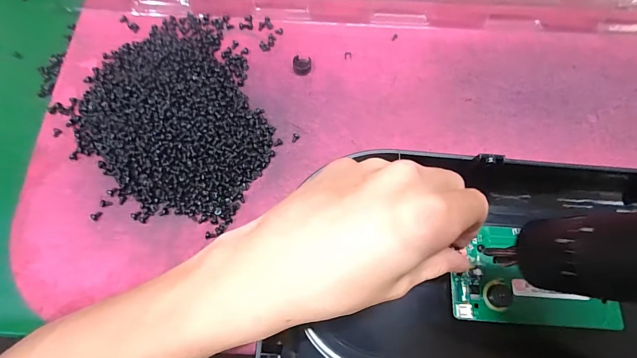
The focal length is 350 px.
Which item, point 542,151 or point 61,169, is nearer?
point 61,169

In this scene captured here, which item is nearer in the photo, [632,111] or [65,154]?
[65,154]

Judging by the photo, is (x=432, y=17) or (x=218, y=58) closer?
(x=218, y=58)

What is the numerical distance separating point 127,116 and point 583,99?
0.35 m

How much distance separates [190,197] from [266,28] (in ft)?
0.51

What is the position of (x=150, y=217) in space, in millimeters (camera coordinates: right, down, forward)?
(-113, 26, 235)

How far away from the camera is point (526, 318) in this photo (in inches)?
8.67

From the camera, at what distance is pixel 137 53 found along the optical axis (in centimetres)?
26.6

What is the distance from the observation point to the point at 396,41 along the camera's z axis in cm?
29.5

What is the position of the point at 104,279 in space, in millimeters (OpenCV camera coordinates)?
(-136, 64, 223)

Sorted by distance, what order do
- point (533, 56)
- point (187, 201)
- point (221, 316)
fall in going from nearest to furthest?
point (221, 316), point (187, 201), point (533, 56)

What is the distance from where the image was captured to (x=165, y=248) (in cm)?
23.1

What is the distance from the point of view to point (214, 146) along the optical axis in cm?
24.2

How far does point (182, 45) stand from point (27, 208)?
0.16 metres

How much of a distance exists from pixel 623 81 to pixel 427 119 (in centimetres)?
18.1

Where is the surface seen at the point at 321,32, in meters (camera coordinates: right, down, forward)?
(0.003, -0.123, 0.293)

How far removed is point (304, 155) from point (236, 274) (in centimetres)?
12.3

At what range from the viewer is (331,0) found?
0.29 meters

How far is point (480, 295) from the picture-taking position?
221 millimetres

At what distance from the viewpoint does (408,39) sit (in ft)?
0.97

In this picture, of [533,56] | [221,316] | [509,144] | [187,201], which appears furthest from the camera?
[533,56]

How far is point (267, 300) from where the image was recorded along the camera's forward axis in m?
0.15

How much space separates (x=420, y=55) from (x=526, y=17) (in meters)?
0.10
